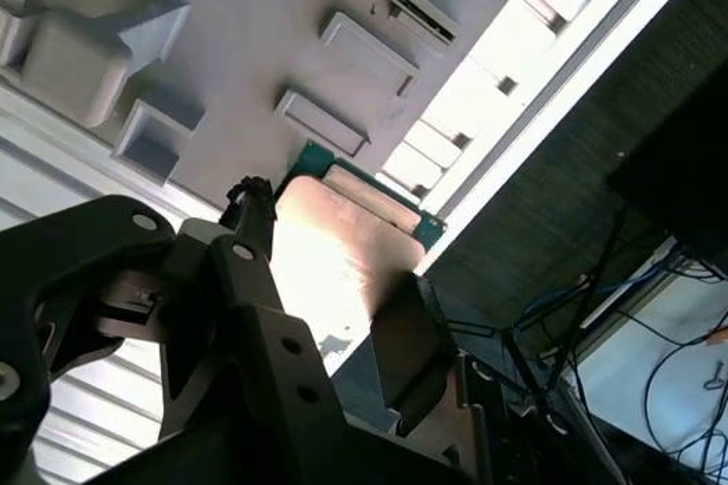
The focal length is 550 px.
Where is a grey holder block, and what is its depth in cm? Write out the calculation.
Pixel: (345, 35)
Edge pixels: (328, 24), (410, 84)
Size in pixels = √((410 - 328)² + (84 - 24)²) = 102 px
Actual size ≈ 5.5 cm
Distance = focal length × actual size / size in pixels = 550 × 5.5 / 102 = 29.7 cm
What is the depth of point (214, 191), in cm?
35.1
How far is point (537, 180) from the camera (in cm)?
119.9
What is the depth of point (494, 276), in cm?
133.4
